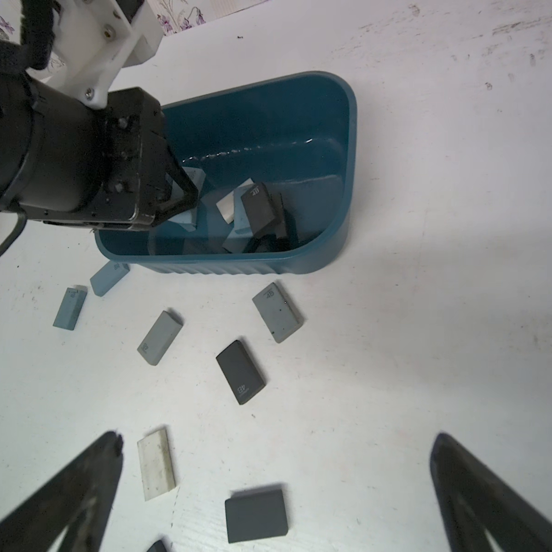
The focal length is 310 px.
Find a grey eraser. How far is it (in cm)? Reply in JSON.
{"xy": [164, 330], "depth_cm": 30.4}
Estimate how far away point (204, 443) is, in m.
0.263
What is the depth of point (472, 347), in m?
0.218
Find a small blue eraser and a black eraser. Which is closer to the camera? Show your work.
Small blue eraser: pixel (75, 296), depth ≈ 36.2 cm
Black eraser: pixel (244, 378), depth ≈ 25.9 cm
Comparison: 25.9 < 36.2
Closer to the camera: black eraser
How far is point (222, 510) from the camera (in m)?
0.241
